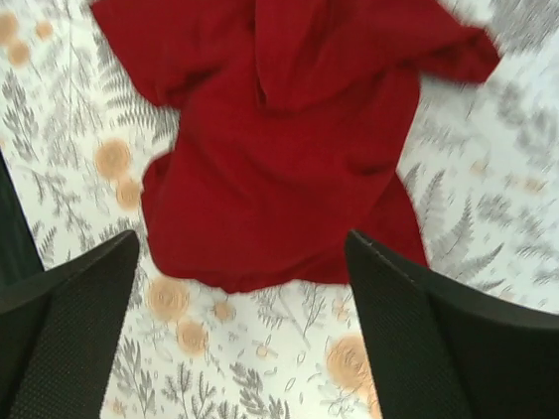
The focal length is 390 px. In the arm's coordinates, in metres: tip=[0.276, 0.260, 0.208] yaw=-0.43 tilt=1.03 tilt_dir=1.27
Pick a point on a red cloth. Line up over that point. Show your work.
Red cloth: at (289, 52)
Where the gripper would land: (287, 242)
Gap right in the image ≈ 0.007 m
Gap up in the image ≈ 0.142 m
Image right, in the arm's axes = (cos(yaw), sin(yaw)) = (cos(-0.43), sin(-0.43)) = (0.909, -0.417)
Image up, in the arm's axes = (-sin(yaw), cos(yaw)) = (0.417, 0.909)
Move = gap right × image right + gap up × image up = 0.007 × (0.909, -0.417) + 0.142 × (0.417, 0.909) = (0.066, 0.126) m
Target = tip + move = (0.276, 0.260) + (0.066, 0.126) = (0.342, 0.386) m
Distance to move = √(0.066² + 0.126²) = 0.142 m
Lined up before the move (within 0.02 m)? 0.142 ≥ 0.02, so no
